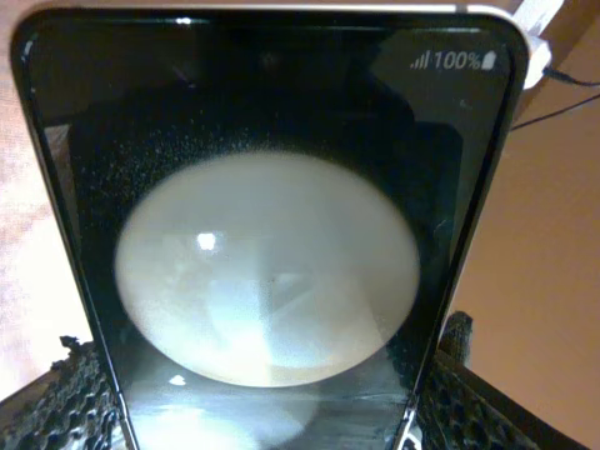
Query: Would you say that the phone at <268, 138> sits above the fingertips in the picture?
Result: Yes.
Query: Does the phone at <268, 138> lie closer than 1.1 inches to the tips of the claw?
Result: No.
